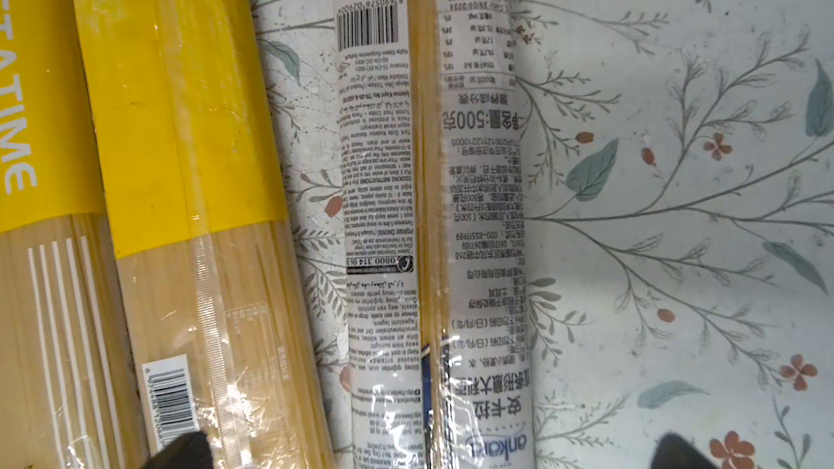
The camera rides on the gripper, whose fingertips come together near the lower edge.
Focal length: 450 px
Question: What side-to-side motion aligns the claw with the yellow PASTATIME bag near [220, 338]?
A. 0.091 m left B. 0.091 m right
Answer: A

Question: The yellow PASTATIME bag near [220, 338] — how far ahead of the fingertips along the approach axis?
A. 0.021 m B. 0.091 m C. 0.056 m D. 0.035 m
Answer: B

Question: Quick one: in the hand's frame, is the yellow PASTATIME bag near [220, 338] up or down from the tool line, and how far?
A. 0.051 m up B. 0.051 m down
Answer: B

